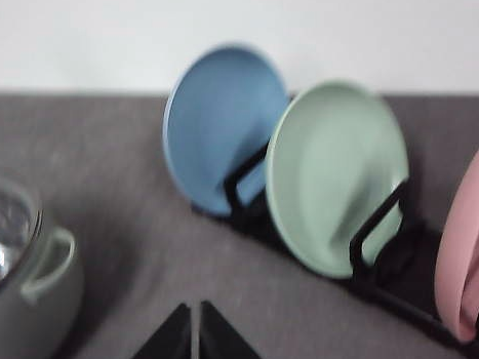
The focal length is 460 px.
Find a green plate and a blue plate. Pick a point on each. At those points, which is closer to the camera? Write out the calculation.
Green plate: at (335, 154), depth: about 49.2 cm
Blue plate: at (227, 105), depth: about 55.1 cm
Depths: 49.2 < 55.1
Closer to the camera: green plate
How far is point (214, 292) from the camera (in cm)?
51.6
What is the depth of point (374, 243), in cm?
49.0
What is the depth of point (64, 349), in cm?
49.9
